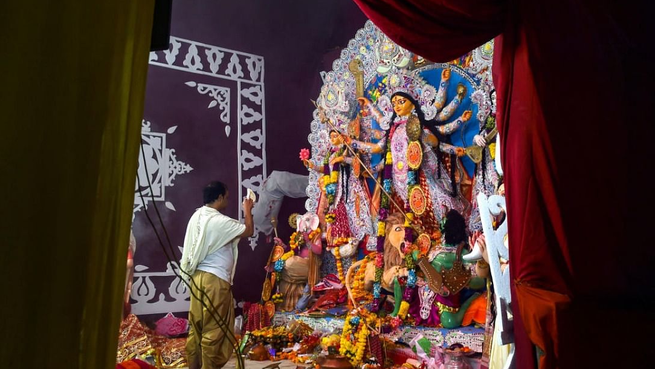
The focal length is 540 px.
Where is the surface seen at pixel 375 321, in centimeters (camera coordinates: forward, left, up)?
(548, -48, -137)

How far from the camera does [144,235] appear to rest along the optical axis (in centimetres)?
690

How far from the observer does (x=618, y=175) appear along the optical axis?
100 inches

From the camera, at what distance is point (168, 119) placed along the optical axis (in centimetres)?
728

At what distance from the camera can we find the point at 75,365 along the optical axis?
138 centimetres

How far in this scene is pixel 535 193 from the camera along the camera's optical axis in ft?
8.07

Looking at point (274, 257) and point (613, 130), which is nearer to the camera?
point (613, 130)

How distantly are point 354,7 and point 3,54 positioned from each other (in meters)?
7.02

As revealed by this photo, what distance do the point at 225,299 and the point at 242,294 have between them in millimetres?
2964

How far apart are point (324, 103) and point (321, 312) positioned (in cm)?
277

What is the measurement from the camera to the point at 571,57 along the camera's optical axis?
8.43 feet

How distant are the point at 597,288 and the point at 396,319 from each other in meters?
3.29

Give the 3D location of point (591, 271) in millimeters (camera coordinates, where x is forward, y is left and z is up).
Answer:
(2429, -1185, -388)

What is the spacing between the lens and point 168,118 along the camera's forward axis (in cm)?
728

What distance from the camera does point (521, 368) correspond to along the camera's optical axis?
2.61 metres

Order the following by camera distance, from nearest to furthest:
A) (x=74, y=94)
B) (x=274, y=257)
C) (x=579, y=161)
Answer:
(x=74, y=94) < (x=579, y=161) < (x=274, y=257)

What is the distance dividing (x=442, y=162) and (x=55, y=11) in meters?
5.02

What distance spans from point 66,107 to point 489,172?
481cm

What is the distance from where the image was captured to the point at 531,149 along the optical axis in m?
2.49

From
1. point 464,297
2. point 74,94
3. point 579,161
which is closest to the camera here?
point 74,94

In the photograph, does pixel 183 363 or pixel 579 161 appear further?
pixel 183 363

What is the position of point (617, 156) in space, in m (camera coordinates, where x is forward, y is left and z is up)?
(2.55, -1.37, 0.13)
